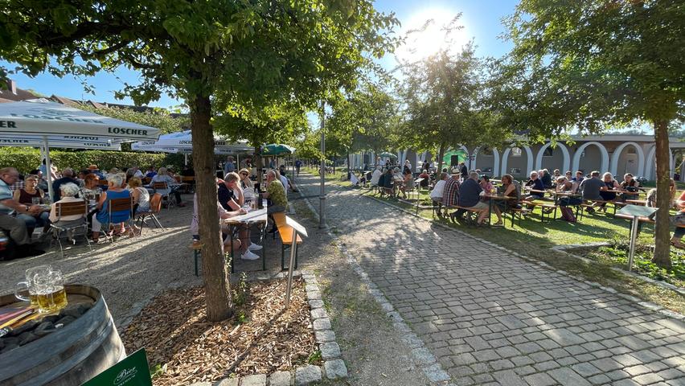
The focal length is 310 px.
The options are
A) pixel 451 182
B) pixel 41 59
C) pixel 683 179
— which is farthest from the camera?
pixel 683 179

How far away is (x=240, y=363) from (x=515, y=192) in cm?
881

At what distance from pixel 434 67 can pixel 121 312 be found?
12067mm

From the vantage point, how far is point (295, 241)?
3578 millimetres

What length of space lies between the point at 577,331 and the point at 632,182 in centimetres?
1225

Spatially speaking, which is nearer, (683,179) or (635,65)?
(635,65)

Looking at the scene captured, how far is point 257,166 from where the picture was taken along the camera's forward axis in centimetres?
1235

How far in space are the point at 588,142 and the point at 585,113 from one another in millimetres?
25751

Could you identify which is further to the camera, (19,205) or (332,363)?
(19,205)

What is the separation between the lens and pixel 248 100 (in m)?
2.65

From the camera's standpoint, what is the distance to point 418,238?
23.9 ft

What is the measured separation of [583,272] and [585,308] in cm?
150

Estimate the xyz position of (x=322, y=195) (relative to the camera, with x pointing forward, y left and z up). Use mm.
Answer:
(8086, 520, -53)

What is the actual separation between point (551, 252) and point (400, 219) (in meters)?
4.10

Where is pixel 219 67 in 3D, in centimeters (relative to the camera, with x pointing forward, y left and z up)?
(245, 98, 101)

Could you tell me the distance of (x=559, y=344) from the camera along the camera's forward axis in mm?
3113

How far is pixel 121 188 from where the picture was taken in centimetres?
653

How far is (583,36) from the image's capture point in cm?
511

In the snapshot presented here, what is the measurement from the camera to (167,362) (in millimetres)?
2725

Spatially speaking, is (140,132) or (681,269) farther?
(140,132)

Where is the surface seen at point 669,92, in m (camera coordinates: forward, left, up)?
(4.46, -4.76, 1.47)

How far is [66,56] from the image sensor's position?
2.94 m

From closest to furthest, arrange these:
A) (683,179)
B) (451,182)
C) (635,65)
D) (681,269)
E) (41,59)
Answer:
(41,59) < (635,65) < (681,269) < (451,182) < (683,179)
